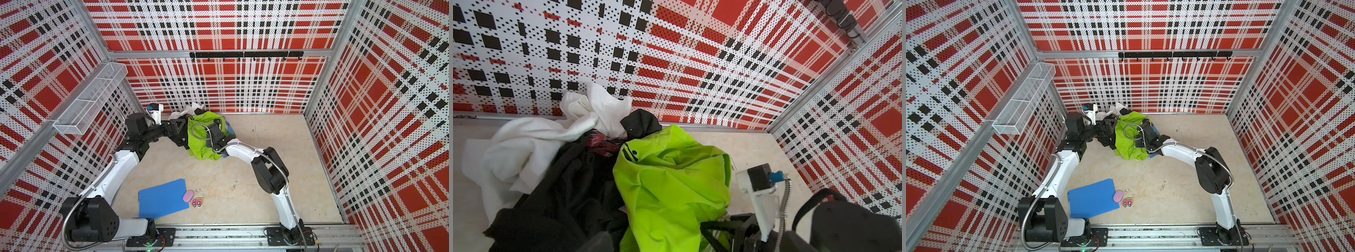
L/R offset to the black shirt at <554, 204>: Left: 17.5cm
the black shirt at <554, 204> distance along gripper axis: 10.6cm
